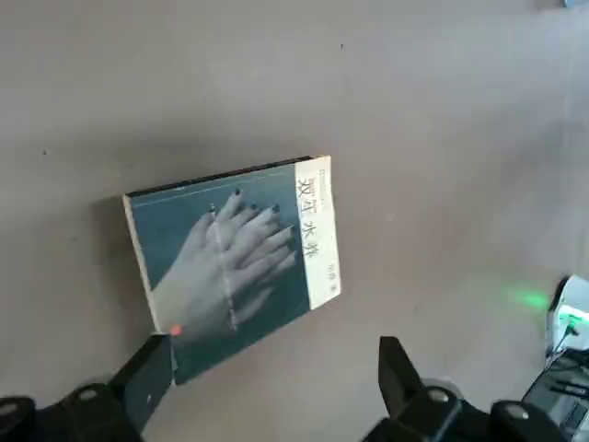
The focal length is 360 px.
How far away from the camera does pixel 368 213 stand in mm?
454

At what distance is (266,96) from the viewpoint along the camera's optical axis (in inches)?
13.39

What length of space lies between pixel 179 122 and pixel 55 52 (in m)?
0.092

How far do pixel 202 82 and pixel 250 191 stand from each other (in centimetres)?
10.1

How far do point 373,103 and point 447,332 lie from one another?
17.09 inches

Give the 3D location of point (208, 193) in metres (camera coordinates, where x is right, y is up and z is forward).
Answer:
(-0.072, 0.027, 0.295)

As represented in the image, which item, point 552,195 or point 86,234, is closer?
point 86,234

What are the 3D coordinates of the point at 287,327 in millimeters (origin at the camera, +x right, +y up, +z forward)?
(-10, -115, 406)

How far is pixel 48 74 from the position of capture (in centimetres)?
23.8

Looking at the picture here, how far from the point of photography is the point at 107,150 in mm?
267

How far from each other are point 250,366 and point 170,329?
0.131 metres

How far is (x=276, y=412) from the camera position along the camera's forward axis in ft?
1.371

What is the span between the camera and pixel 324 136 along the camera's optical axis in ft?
1.283

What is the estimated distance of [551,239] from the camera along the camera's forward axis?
87.9cm

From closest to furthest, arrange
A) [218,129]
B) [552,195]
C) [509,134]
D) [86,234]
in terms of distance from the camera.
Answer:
1. [86,234]
2. [218,129]
3. [509,134]
4. [552,195]

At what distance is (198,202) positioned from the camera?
290 millimetres

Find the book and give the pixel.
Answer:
(231, 267)

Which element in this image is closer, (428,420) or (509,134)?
(428,420)
